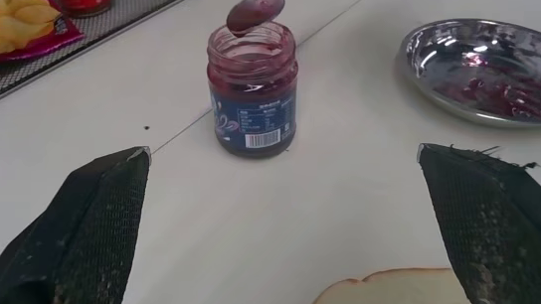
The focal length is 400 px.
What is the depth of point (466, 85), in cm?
31.2
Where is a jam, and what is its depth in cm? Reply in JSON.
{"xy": [254, 86], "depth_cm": 22.9}
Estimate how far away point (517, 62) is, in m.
0.328
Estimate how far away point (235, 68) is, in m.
0.224
